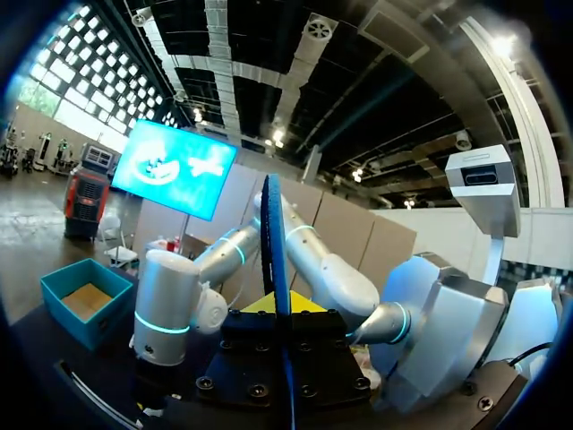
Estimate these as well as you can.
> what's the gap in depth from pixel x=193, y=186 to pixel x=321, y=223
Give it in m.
About 0.83m further away.
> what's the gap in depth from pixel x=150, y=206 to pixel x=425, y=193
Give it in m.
About 4.77m further away.
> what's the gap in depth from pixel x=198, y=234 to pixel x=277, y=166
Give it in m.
About 6.62m further away.
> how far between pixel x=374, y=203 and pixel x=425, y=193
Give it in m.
They're about 2.71m apart.
